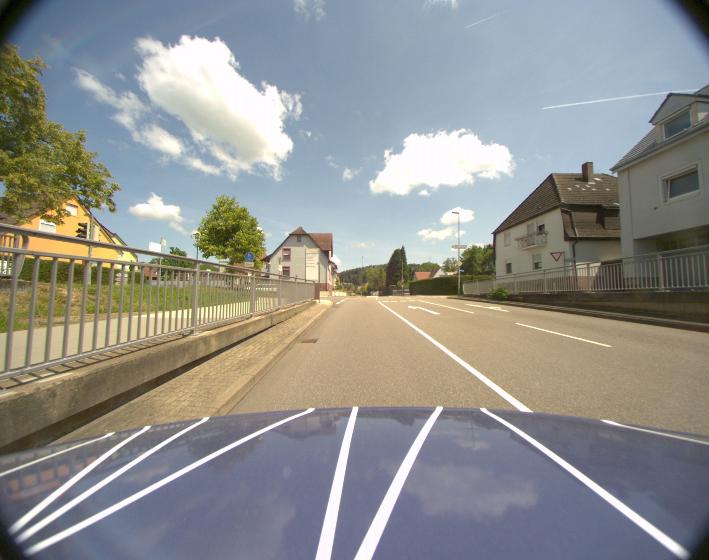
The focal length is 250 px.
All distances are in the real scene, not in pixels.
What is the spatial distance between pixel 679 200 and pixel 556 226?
7019mm

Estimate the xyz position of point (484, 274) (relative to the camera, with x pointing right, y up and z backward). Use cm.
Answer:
(2054, 138, -3992)

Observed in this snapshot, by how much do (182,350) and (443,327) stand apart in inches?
306

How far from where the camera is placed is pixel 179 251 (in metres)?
55.7

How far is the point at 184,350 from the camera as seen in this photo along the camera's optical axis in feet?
12.9

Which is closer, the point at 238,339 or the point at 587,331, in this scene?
the point at 238,339

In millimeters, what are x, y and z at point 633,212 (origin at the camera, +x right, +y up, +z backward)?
(15880, 4030, -14220)

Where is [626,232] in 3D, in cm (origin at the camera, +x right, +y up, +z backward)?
(1580, 294, -1454)

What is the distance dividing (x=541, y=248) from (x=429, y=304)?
1099cm

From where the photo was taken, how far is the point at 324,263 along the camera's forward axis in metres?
38.7

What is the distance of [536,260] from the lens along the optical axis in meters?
21.4

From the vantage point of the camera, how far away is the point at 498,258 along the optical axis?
2664 cm

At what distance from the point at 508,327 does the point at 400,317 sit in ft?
14.6

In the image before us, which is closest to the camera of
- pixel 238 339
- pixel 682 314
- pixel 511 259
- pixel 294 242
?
pixel 238 339

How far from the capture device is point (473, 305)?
17.0 meters

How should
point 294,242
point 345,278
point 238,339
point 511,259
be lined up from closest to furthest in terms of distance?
point 238,339 → point 511,259 → point 294,242 → point 345,278

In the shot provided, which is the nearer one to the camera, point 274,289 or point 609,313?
point 274,289

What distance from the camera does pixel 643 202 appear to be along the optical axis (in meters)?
13.8

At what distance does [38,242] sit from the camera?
2230 centimetres

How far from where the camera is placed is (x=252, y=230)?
69.7 feet

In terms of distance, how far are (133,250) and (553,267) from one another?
66235 millimetres

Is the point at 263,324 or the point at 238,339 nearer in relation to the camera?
the point at 238,339

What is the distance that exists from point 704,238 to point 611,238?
592 centimetres
